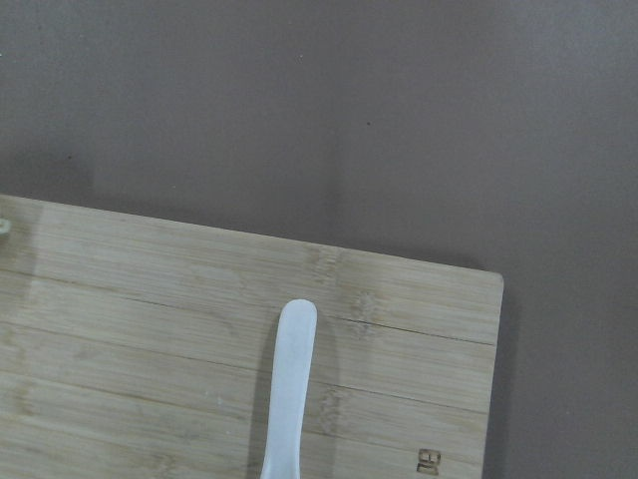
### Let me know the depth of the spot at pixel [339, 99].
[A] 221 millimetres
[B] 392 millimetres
[A] 221 millimetres

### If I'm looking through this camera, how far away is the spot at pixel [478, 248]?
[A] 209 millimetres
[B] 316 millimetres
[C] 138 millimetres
[A] 209 millimetres

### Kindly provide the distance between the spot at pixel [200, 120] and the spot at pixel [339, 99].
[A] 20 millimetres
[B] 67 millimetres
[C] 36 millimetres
[B] 67 millimetres

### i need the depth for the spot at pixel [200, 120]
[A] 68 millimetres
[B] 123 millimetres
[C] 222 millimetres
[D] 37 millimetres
[C] 222 millimetres

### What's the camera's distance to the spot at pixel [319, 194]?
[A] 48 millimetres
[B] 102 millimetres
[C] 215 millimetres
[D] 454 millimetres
[C] 215 millimetres

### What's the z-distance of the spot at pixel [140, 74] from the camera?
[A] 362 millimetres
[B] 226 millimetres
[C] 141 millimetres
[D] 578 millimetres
[B] 226 millimetres

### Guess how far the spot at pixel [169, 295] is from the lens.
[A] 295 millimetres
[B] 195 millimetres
[B] 195 millimetres

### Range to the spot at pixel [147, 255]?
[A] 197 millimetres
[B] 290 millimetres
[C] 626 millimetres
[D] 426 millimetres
[A] 197 millimetres

